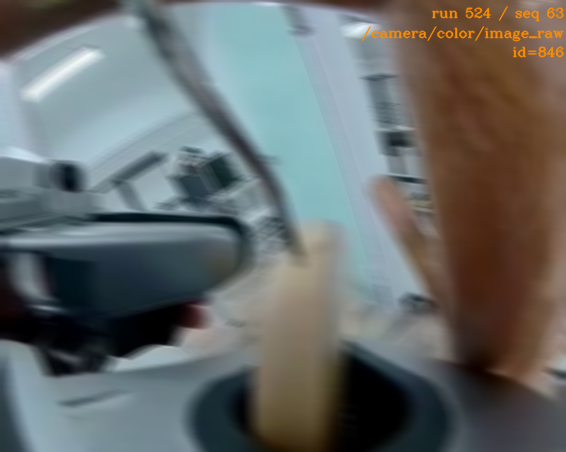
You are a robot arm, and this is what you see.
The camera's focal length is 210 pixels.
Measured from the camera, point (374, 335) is 1.12 meters away.
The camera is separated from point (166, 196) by 3.37 meters.
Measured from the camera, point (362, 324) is 1.23 meters away.
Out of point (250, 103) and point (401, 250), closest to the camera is point (401, 250).
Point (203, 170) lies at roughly 2.56 meters from the camera.
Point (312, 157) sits 1.06 meters from the camera.
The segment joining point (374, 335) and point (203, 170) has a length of 2.46 meters.
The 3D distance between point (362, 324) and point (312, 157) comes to 1.05 meters.
